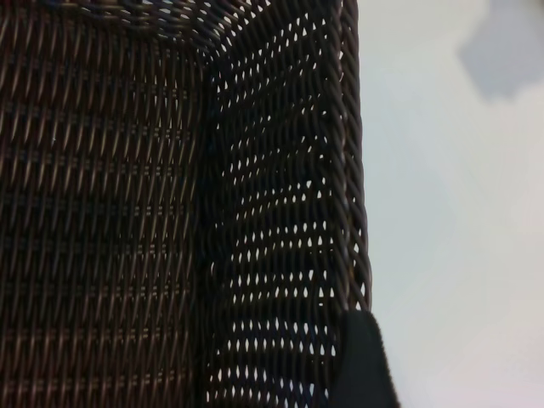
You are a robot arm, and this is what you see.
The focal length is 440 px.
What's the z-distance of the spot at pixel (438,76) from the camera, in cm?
33.0 centimeters
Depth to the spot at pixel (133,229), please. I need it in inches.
9.3 inches
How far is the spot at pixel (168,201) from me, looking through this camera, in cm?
24.7 centimeters
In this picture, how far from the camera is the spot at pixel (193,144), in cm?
25.7 centimeters
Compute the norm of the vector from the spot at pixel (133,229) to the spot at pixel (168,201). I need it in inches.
1.0 inches
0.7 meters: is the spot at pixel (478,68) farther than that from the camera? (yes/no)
No
